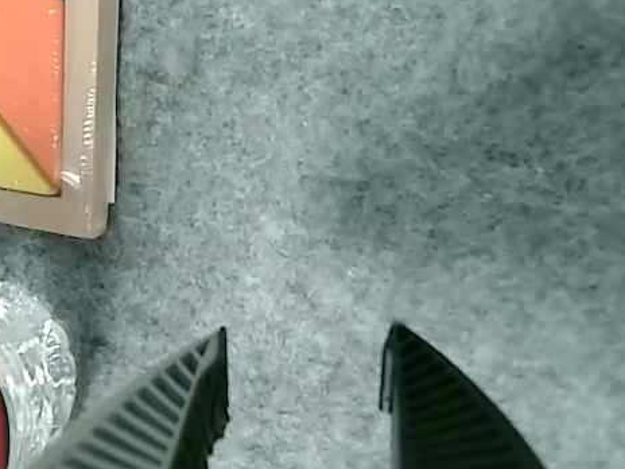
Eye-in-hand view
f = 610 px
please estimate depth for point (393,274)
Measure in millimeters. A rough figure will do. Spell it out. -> one hundred fifty-four millimetres
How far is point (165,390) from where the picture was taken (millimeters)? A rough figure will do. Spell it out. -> one hundred five millimetres
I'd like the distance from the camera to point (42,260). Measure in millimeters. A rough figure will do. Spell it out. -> one hundred seventy-one millimetres
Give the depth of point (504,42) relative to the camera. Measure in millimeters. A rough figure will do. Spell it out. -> one hundred thirty-eight millimetres
